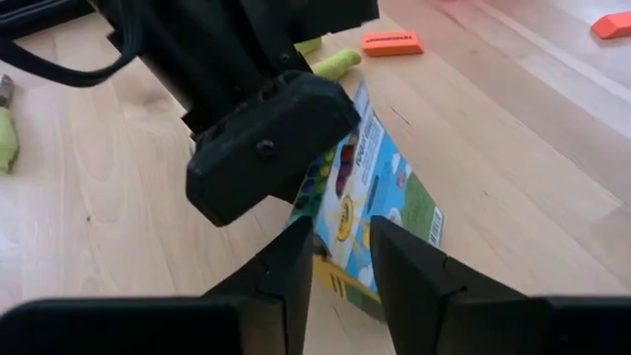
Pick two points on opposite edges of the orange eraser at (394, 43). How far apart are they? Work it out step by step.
Actual size ≈ 5.3 cm
Edges: (362, 45), (420, 42)
Apparent size = √((420 − 362)² + (45 − 42)²) = 58 px
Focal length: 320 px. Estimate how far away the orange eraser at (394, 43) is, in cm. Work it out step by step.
Distance = focal length × actual size / apparent size = 320 × 5.3 / 58 = 29.2 cm
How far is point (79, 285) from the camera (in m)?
0.21
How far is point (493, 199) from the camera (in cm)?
21.6
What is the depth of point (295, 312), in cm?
7.0
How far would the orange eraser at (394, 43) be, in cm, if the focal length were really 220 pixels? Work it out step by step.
Distance = focal length × actual size / apparent size = 220 × 5.3 / 58 = 20.1 cm
